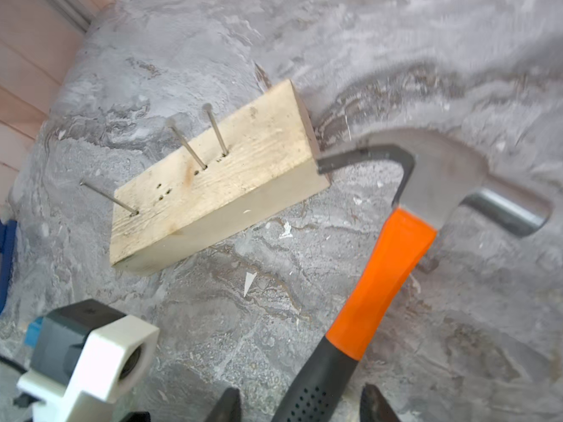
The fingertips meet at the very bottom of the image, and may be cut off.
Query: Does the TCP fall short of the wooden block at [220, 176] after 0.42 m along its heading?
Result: nope
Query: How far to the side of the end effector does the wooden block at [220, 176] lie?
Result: 6.9 cm left
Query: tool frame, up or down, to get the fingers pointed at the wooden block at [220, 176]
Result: up
